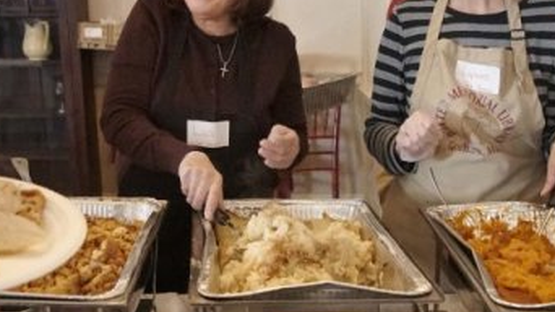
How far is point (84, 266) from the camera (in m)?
1.27
